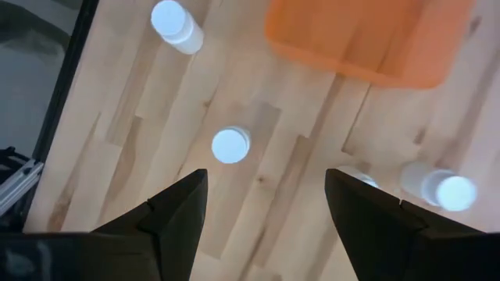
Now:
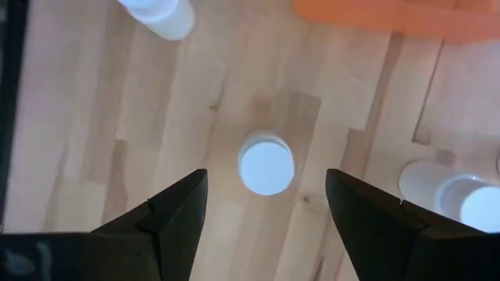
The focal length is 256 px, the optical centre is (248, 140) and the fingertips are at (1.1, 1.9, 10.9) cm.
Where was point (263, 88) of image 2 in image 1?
[242, 97]
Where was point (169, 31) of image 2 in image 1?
[185, 48]
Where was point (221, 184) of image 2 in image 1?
[202, 159]
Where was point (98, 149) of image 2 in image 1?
[121, 121]
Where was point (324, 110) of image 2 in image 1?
[282, 119]
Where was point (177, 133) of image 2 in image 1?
[178, 118]
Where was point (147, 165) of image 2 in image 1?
[153, 137]
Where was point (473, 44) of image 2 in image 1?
[391, 89]
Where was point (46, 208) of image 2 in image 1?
[77, 158]
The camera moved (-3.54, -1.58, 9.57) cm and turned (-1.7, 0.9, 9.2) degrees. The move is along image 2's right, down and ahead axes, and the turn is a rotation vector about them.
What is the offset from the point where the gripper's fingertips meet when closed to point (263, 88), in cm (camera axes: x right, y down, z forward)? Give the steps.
Same point in image 1: (242, 97)
Lens distortion: small
Without the rotation = (242, 97) rotated by (1.7, -0.9, -9.2) degrees = (230, 91)
Disparity in x = 230 - 263 = -33 px
Pixels from centre = 230 - 248 = -18 px
Depth = (focal length * move right - pixels from centre * move ahead) / disparity = (256 * (-3.54) - (-18) * 9.57) / (-33) = (-906.24 - (-172.26)) / (-33) = -733.98 / (-33) = 22.2 cm
Right of the camera = (x - centre x) * depth / focal length = (263 - 248) * 22.2 / 256 = 1.3 cm
Down from the camera = (y - centre y) * depth / focal length = (88 - 140) * 22.2 / 256 = -4.5 cm
From the fingertips = (right, down, depth) - fingertips = (1.3, -4.5, 22.2) - (1.1, 1.9, 10.9) = (0.2, -6.4, 11.3) cm
Between the fingers? no
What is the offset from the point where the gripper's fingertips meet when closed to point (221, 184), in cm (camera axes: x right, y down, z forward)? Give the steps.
Same point in image 1: (202, 159)
Lens distortion: small
Without the rotation = (202, 159) rotated by (1.7, -0.9, -9.2) degrees = (201, 159)
Disparity in y = 159 - 184 = -25 px
Pixels from centre = 159 - 140 = 19 px
Depth = (focal length * move down - pixels from centre * move ahead) / disparity = (256 * (-1.58) - 19 * 9.57) / (-25) = (-404.48 - 181.83) / (-25) = -586.31 / (-25) = 23.5 cm
Right of the camera = (x - centre x) * depth / focal length = (221 - 248) * 23.5 / 256 = -2.5 cm
Down from the camera = (y - centre y) * depth / focal length = (184 - 140) * 23.5 / 256 = 4.0 cm
From the fingertips = (right, down, depth) - fingertips = (-2.5, 4.0, 23.5) - (1.1, 1.9, 10.9) = (-3.6, 2.1, 12.6) cm
Between the fingers? no
